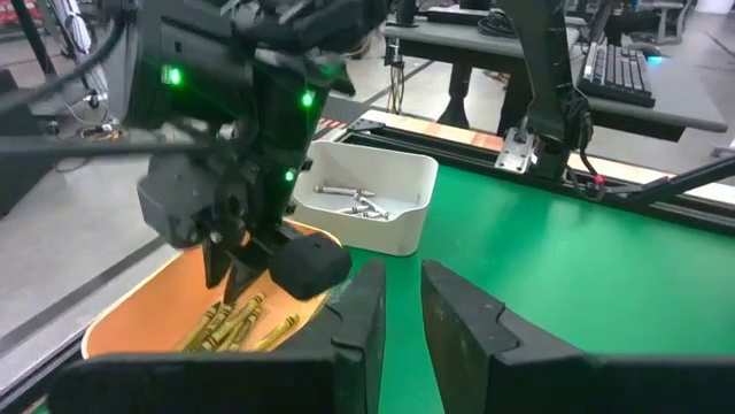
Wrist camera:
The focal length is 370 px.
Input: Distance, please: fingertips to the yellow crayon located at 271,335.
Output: 30.3 cm
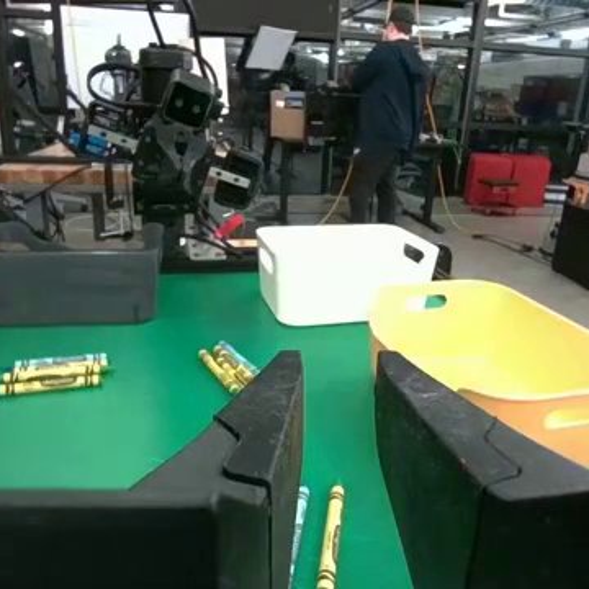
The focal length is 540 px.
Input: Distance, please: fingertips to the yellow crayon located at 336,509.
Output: 23.8 cm
